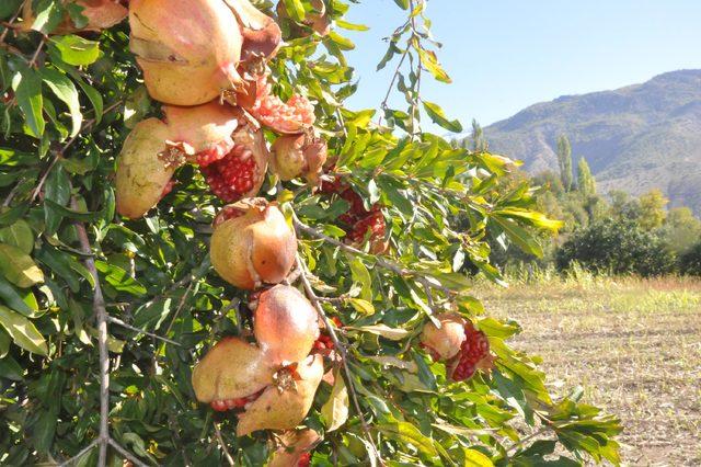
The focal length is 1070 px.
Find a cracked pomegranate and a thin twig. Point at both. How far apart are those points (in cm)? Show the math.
Cracked pomegranate: at (256, 386), depth: about 85.4 cm
Thin twig: at (341, 354), depth: about 94.0 cm
Offset in the image plane: about 6.8 cm
Depth offset = 94.0 - 85.4 = 8.6 cm
Total distance = sqrt(offset in the image plane^2 + depth offset^2) = sqrt(6.8^2 + 8.6^2) = 11.0 cm
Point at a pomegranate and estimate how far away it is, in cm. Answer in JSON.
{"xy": [169, 151], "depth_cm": 88.8}
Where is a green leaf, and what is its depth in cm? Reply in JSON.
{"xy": [65, 94], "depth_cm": 87.4}
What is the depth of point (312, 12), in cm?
119.1
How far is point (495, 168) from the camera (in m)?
1.26
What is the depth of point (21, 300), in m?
0.89
